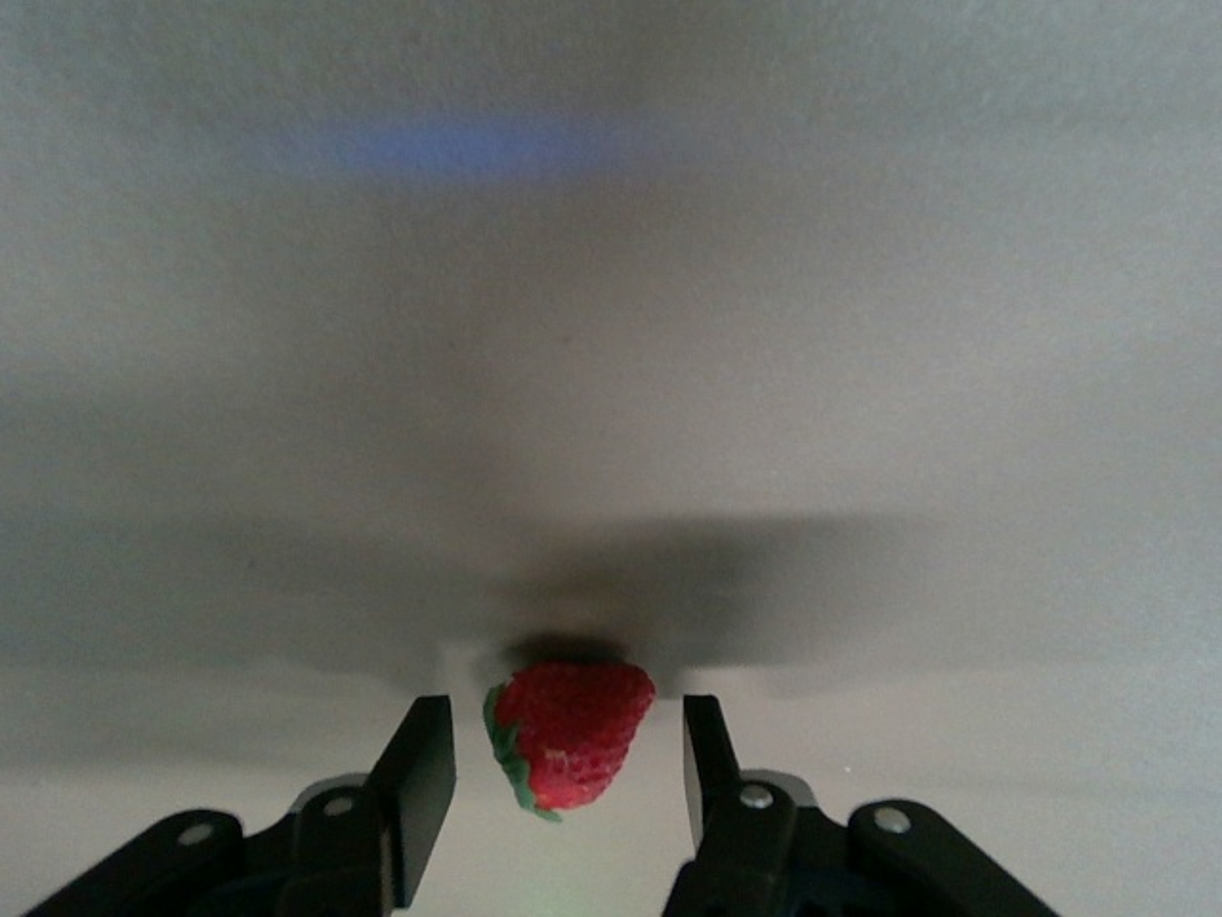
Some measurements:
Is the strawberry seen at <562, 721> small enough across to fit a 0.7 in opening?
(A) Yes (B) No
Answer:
B
